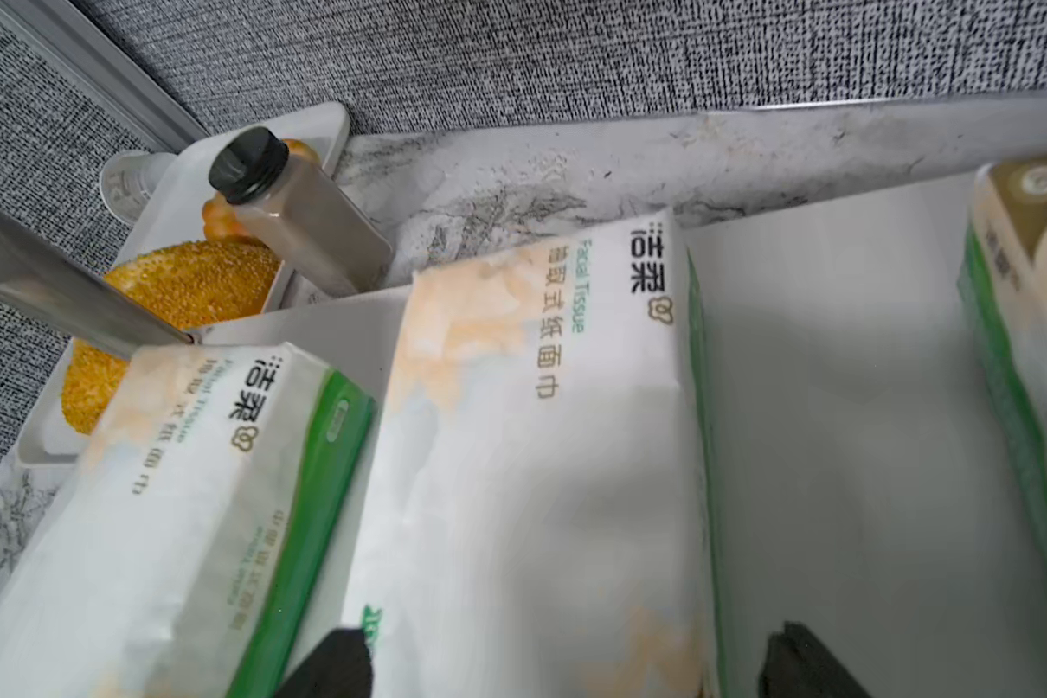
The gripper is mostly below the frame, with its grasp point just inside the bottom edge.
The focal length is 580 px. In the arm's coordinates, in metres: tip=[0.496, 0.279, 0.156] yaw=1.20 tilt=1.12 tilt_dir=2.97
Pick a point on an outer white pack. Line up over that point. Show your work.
Outer white pack: at (531, 572)
Spot straight below the gripper: (606, 682)
Offset right in the picture ≈ -0.015 m
Offset up in the picture ≈ 0.020 m
Picture right, in the arm's axes = (cos(yaw), sin(yaw)) = (cos(1.20), sin(1.20)) = (0.362, 0.932)
Picture up, in the arm's axes = (-sin(yaw), cos(yaw)) = (-0.932, 0.362)
Move = offset right * picture right + offset up * picture up = -0.015 * (0.362, 0.932) + 0.020 * (-0.932, 0.362) = (-0.024, -0.007) m
Goal = tip + move = (0.496, 0.279) + (-0.024, -0.007) = (0.472, 0.272) m
Distance to move = sqrt((-0.024)^2 + (-0.007)^2) = 0.025 m
Lined up before moving (within 0.02 m)? 0.025 >= 0.02, so no
